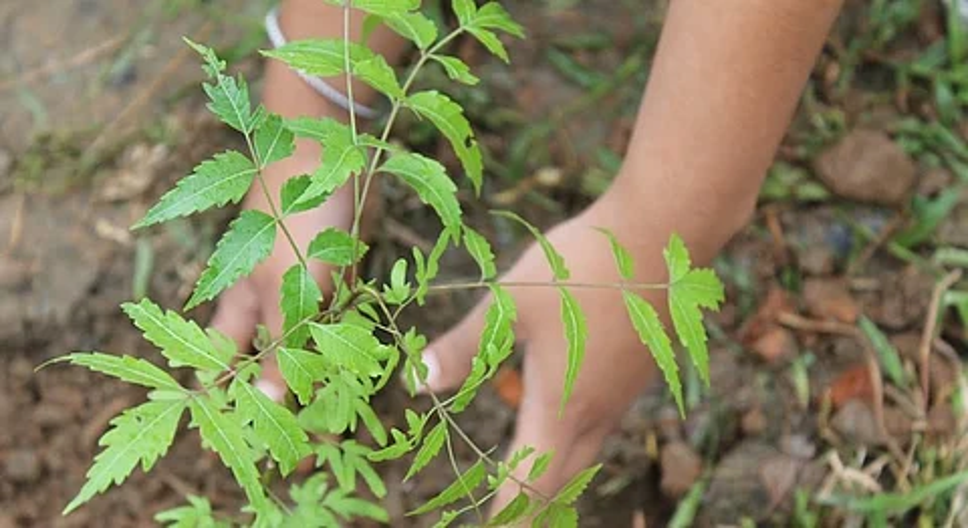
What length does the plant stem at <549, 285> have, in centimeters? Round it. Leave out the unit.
7

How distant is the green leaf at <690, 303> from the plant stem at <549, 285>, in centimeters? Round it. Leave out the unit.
5

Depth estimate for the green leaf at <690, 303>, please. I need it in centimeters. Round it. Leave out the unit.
62

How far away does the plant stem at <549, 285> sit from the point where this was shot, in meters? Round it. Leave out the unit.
0.60

